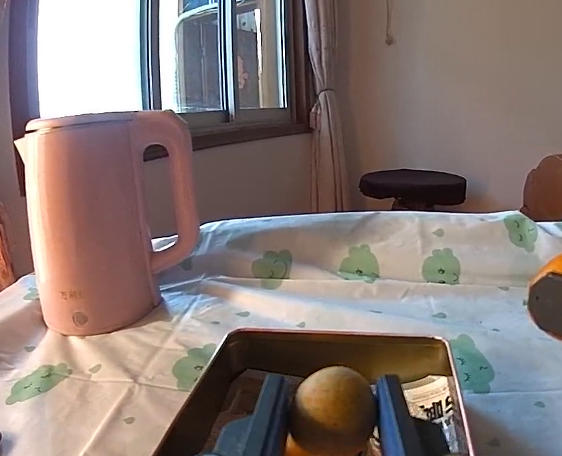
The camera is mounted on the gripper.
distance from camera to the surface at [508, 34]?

Roughly 2035 mm

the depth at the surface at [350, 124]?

Roughly 2610 mm

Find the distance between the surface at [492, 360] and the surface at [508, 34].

Roughly 2504 mm

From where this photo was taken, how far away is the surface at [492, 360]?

Roughly 279 mm

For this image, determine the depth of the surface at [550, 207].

Roughly 1461 mm

